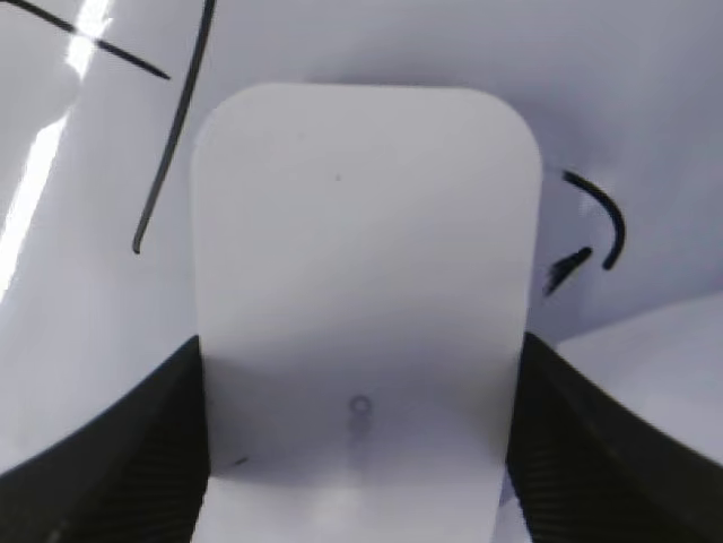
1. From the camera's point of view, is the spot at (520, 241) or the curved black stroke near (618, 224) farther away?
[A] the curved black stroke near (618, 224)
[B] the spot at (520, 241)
[A] the curved black stroke near (618, 224)
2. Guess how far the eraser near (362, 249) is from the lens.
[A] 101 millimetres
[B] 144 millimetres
[A] 101 millimetres
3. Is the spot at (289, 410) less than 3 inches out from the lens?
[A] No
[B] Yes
[A] No
